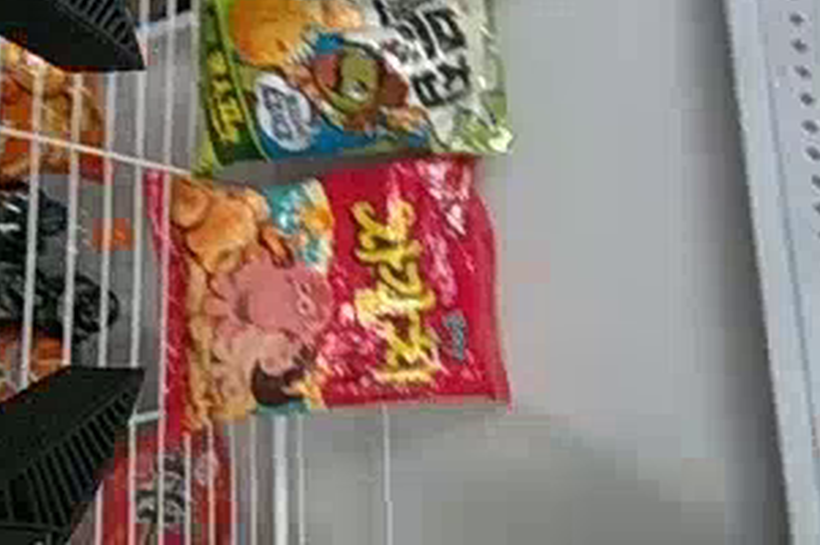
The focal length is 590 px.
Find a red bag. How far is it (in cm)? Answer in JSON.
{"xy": [333, 298], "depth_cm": 38.2}
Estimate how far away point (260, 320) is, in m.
0.378
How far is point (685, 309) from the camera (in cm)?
37.5
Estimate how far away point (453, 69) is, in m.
0.403
